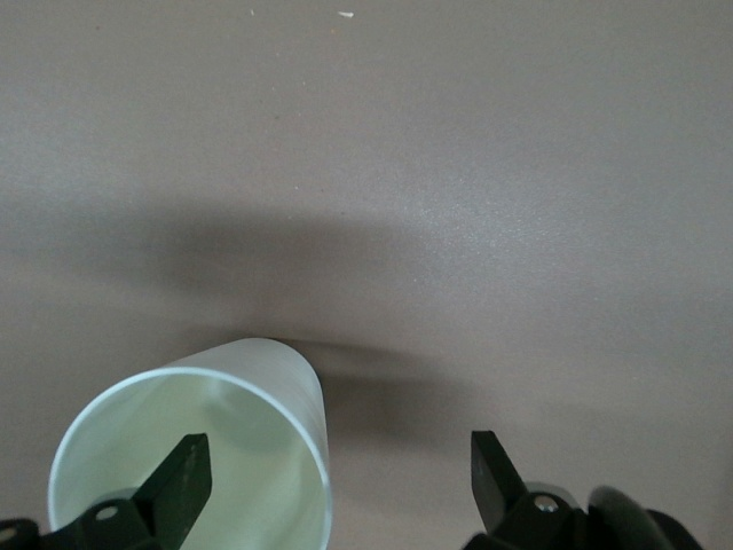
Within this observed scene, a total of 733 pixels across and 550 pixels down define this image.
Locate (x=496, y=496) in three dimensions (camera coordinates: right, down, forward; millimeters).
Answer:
(34, 59, 118)

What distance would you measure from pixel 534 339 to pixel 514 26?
136 millimetres

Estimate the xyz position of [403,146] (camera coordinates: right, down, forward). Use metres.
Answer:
(0.015, -0.056, 0.191)

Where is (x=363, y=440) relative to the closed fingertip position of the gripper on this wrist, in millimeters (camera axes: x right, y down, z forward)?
(8, 15, 38)

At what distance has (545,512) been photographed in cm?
9.9

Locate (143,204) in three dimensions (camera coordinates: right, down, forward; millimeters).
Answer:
(-98, -31, 192)

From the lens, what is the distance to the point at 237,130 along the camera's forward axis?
0.190 meters

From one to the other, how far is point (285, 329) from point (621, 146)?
16.8 centimetres

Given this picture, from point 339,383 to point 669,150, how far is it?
178 millimetres

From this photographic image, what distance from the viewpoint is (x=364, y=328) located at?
0.647 feet

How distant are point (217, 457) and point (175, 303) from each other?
2.74 inches

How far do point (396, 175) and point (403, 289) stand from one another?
0.049 m

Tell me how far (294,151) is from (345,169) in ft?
0.075

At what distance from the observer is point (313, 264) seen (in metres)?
0.195

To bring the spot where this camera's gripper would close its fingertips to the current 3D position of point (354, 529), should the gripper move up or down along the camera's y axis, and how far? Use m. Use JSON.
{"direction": "down", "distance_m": 0.058}

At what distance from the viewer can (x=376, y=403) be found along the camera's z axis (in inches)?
7.88

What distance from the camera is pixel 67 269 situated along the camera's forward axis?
194 mm

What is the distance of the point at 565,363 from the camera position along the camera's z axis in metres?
0.199

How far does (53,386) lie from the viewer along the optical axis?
0.199 meters

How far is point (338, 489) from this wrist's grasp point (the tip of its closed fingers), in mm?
56

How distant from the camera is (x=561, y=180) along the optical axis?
193 millimetres

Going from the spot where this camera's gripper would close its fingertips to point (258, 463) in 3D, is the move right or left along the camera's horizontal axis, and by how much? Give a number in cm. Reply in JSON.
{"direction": "left", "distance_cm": 3.7}
